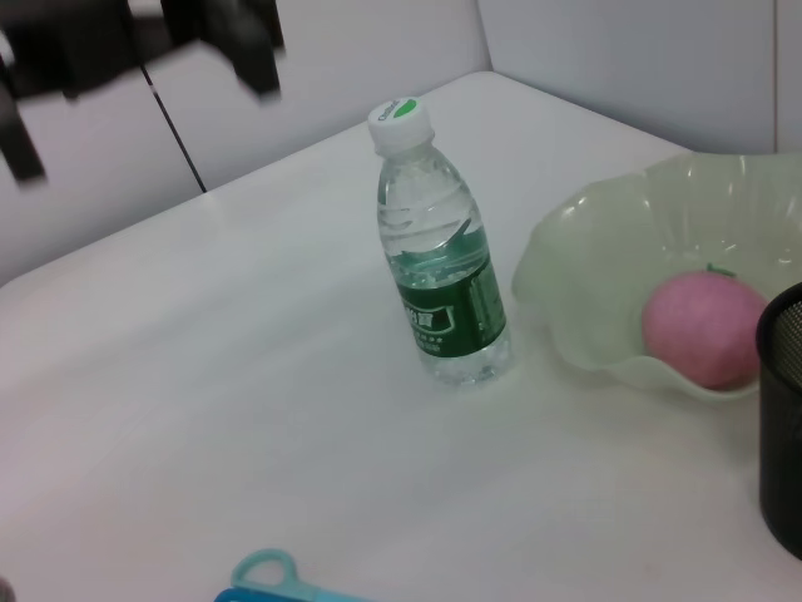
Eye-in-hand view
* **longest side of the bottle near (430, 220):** 177 mm
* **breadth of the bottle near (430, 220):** 57 mm
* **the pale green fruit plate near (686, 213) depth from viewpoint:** 511 mm
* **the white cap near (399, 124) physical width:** 31 mm
